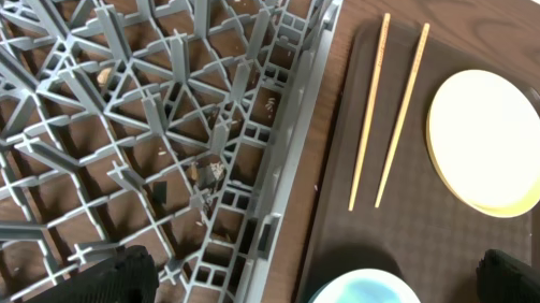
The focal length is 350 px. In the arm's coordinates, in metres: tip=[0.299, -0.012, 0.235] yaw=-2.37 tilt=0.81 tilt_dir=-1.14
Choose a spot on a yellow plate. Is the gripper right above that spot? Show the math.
Yellow plate: pixel (489, 147)
Spot straight below the gripper: (224, 254)
Offset right in the image ≈ 0.315 m
Offset up in the image ≈ 0.130 m
Image right, in the arm's axes = (cos(yaw), sin(yaw)) = (cos(-2.37), sin(-2.37)) = (-0.717, -0.697)
Image up, in the arm's axes = (-sin(yaw), cos(yaw)) = (0.697, -0.717)
Move = offset right * image right + offset up * image up = 0.315 * (-0.717, -0.697) + 0.130 * (0.697, -0.717) = (-0.135, -0.313) m
Goal = tip + move = (0.299, -0.012) + (-0.135, -0.313) = (0.164, -0.325) m
Distance to move = sqrt((-0.135)^2 + (-0.313)^2) = 0.341 m
Lined up (within 0.02 m)? 0.341 >= 0.02, so no
